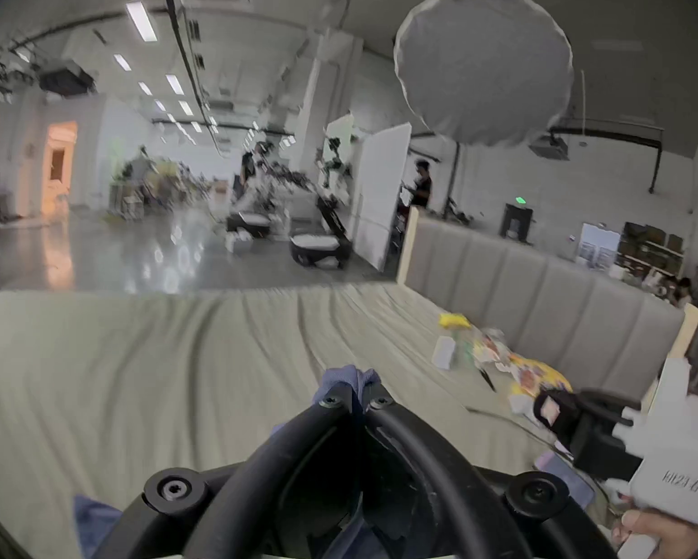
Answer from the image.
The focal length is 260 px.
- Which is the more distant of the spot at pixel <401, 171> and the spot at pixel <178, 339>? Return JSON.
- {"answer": "spot at pixel <401, 171>"}
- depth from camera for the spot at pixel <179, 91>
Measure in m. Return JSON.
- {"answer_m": 4.63}
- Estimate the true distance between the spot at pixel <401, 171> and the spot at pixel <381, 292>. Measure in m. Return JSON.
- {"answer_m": 1.98}
